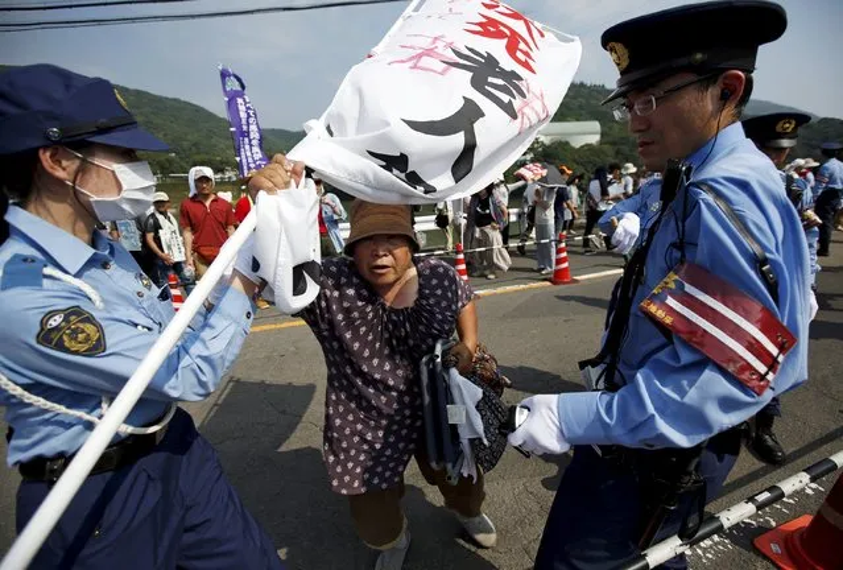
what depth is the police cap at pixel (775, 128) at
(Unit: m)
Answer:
2.069 m.
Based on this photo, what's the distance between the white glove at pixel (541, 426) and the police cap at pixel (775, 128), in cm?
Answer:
195.4 cm.
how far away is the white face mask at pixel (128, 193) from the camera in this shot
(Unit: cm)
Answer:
85.3 cm.
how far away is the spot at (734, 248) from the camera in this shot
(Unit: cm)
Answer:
64.8 cm.
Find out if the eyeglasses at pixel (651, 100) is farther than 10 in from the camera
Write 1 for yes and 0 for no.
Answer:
1
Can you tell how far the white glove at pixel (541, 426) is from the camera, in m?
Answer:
0.753 m.
